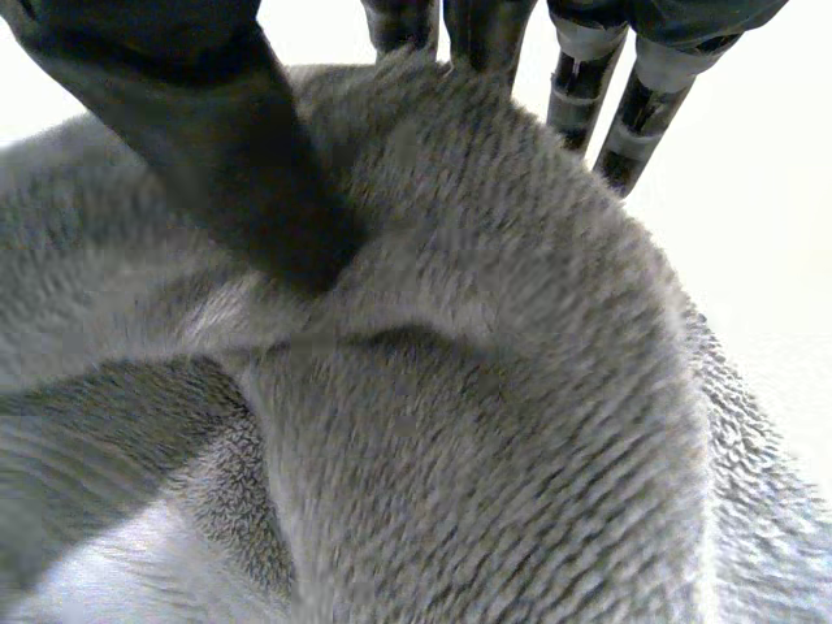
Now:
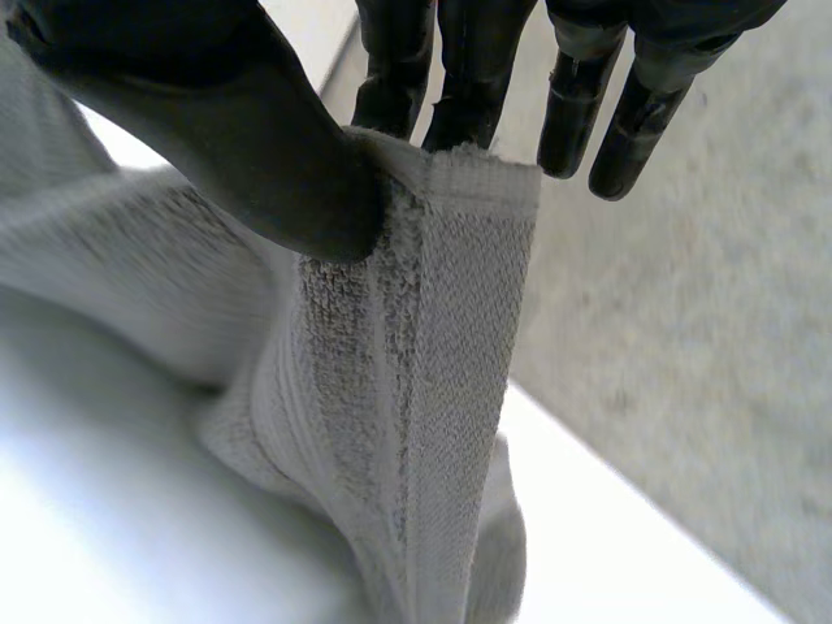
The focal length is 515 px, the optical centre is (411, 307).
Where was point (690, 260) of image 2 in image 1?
out of view
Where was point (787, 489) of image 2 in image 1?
out of view
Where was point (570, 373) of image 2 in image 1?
out of view
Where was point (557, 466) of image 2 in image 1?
out of view
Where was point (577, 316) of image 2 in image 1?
out of view
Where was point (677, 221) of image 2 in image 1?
out of view
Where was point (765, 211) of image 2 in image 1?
out of view
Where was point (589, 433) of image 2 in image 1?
out of view
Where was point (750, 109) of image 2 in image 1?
out of view
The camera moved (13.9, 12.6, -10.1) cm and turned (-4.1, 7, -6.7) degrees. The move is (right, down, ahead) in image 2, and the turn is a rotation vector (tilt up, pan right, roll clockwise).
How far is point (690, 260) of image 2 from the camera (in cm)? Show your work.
Match in image 1: out of view, so can't triangulate
Depth ≈ 59.8 cm
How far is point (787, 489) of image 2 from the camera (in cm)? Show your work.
Match in image 1: out of view, so can't triangulate
Depth ≈ 52.6 cm
